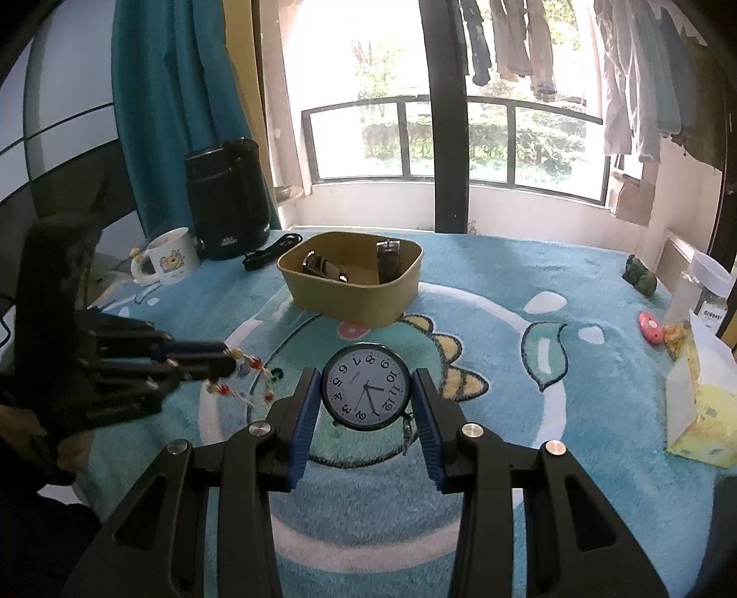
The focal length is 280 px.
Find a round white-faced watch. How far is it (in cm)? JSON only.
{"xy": [365, 393], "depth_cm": 11.5}
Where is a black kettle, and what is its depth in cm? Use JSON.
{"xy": [228, 198], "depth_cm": 43.2}
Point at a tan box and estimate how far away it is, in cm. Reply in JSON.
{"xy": [350, 295], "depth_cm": 27.2}
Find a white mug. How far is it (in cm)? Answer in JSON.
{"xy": [168, 258], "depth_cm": 41.6}
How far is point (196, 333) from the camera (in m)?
0.316
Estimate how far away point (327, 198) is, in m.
2.068
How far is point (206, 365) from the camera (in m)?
0.160
